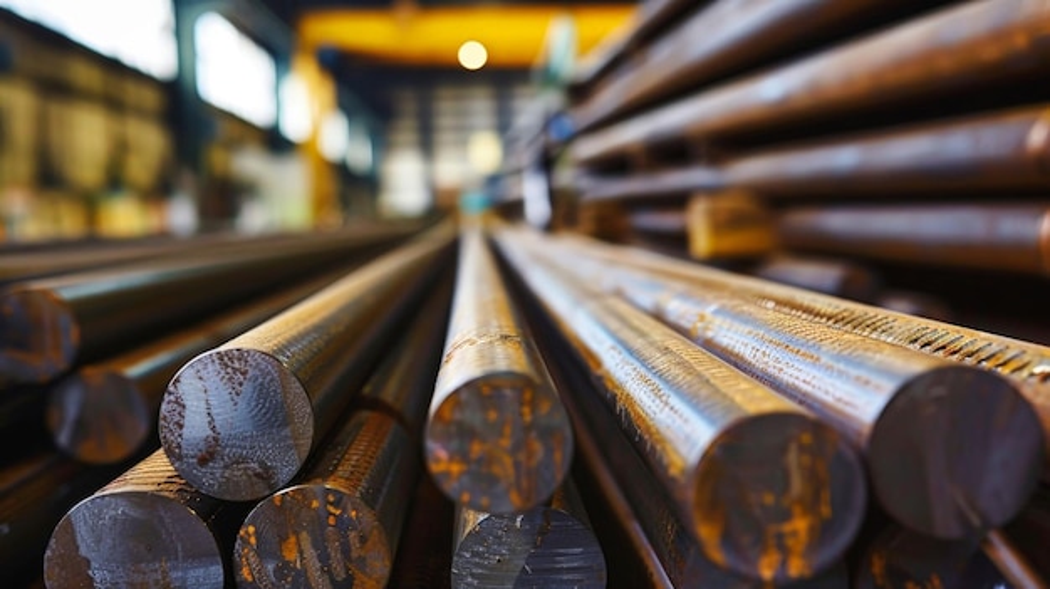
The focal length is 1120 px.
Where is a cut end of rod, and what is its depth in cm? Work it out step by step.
Pixel: (955, 453)
Opposite edges: (881, 502), (1029, 405)
Apparent size = sqrt((1029 - 881)^2 + (502 - 405)^2) = 177 px
True size ≈ 8.6 cm
Depth = focal length * true size / apparent size = 1120 * 8.6 / 177 = 54.4 cm
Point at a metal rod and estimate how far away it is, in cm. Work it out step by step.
Pixel: (857, 393)
Opposite edges: (520, 232), (1034, 484)
Apparent size = sqrt((1034 - 520)^2 + (484 - 232)^2) = 572 px
True size ≈ 28.0 cm
Depth = focal length * true size / apparent size = 1120 * 28.0 / 572 = 54.8 cm
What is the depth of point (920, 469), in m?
0.546
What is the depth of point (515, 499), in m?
0.593
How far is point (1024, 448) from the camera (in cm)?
54.6
